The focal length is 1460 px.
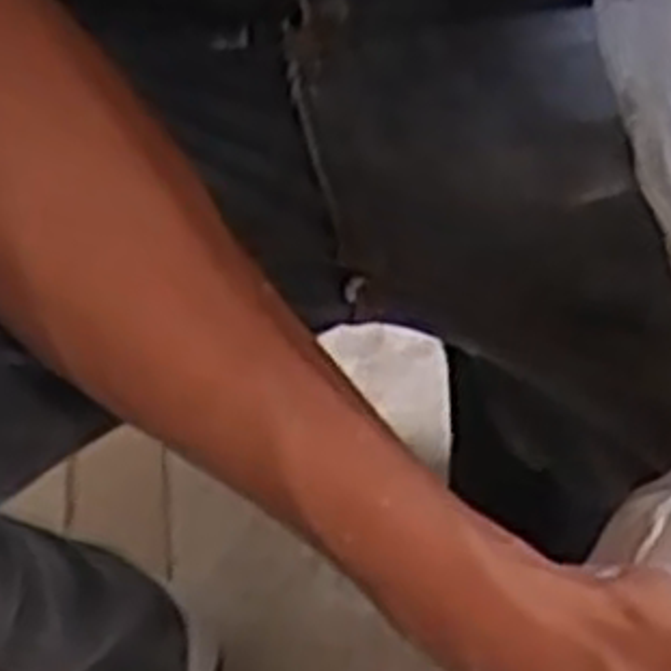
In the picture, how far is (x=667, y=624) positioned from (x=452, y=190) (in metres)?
0.159

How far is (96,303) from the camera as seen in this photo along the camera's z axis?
13.37 inches

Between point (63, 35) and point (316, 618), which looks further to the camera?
point (316, 618)

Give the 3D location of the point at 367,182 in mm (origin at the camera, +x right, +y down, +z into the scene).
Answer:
(10, -47, 460)

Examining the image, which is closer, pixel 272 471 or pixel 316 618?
pixel 272 471

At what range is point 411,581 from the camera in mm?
357

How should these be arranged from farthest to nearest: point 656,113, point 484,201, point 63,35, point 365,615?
point 365,615, point 484,201, point 656,113, point 63,35

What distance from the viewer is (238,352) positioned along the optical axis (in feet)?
1.145

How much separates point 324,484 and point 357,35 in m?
0.172

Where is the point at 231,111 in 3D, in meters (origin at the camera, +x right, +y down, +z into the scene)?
(-0.032, -0.069, 0.458)

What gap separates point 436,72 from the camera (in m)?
0.464

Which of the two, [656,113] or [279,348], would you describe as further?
[656,113]

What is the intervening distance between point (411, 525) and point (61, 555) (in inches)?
6.92

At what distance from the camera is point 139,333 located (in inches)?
13.51

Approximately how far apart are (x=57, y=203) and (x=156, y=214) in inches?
0.92

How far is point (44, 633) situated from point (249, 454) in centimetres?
13.2

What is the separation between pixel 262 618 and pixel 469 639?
12.34 inches

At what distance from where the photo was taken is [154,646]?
21.03 inches

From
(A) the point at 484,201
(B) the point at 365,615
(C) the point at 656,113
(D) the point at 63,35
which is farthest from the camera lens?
(B) the point at 365,615

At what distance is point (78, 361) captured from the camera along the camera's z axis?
0.346 metres

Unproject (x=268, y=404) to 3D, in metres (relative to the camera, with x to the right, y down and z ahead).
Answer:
(-0.016, 0.017, 0.350)

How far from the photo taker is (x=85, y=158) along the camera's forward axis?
33.9 cm

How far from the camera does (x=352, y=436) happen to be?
35.2 cm
